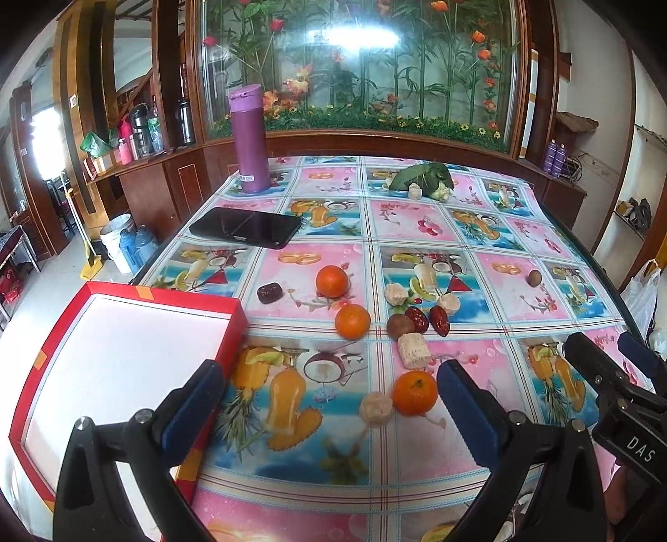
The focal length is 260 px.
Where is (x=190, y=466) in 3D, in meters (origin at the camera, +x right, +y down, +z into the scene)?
(-0.092, 0.118, 0.120)

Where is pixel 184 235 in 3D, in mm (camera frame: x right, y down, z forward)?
(-229, -82, 353)

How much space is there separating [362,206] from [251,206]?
0.659 feet

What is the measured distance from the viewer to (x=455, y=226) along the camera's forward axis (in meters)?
0.384

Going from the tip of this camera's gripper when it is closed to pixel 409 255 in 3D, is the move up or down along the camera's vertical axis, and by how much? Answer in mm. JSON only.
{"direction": "up", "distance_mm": 76}

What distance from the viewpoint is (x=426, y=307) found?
25.8cm

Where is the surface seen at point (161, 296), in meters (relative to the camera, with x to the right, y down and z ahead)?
(-0.172, 0.009, 0.222)

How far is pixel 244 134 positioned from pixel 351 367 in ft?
1.449

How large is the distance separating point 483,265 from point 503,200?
0.319 meters

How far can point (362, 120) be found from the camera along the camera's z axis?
1133 millimetres

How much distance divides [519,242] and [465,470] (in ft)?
1.298

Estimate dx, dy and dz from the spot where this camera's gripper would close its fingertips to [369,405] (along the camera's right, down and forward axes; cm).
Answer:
(2.9, 5.0, 3.9)

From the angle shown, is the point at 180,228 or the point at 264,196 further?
the point at 264,196

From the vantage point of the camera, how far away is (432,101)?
3.372 ft

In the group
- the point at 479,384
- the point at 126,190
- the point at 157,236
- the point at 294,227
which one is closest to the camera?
the point at 479,384

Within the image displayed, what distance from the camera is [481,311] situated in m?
0.250

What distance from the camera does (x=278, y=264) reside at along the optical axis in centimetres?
31.1

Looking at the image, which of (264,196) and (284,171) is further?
(284,171)

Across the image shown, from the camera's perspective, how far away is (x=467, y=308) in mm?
255

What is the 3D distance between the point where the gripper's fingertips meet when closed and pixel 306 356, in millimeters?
93

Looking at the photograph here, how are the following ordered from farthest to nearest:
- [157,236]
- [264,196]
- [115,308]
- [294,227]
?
[157,236], [264,196], [294,227], [115,308]

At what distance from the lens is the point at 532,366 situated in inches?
7.61

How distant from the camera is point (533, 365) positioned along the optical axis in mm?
194

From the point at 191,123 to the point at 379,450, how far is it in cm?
169.9

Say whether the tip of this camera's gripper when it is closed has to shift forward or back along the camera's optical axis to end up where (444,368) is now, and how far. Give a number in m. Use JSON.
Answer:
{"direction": "back", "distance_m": 0.030}

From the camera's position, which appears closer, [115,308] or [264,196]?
[115,308]

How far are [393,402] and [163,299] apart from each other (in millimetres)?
237
